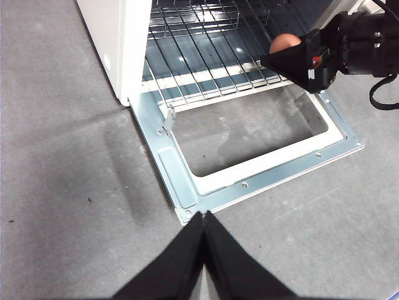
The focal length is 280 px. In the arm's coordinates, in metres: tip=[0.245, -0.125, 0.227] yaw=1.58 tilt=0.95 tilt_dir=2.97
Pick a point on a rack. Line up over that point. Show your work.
Rack: pixel (206, 44)
Spot straight below the gripper: (156, 285)
Gap right in the image ≈ 0.044 m
Gap up in the image ≈ 0.343 m
Image right, in the arm's axes = (cos(yaw), sin(yaw)) = (cos(1.58), sin(1.58)) = (-0.009, 1.000)
Image up, in the arm's axes = (-sin(yaw), cos(yaw)) = (-1.000, -0.009)
Move = gap right × image right + gap up × image up = 0.044 × (-0.009, 1.000) + 0.343 × (-1.000, -0.009) = (-0.343, 0.041) m
Goal = tip + move = (0.245, -0.125) + (-0.343, 0.041) = (-0.098, -0.084) m
Length of the move = √((-0.343)² + 0.041²) = 0.345 m
Lined up to begin with (within 0.02 m)? 0.345 ≥ 0.02, so no
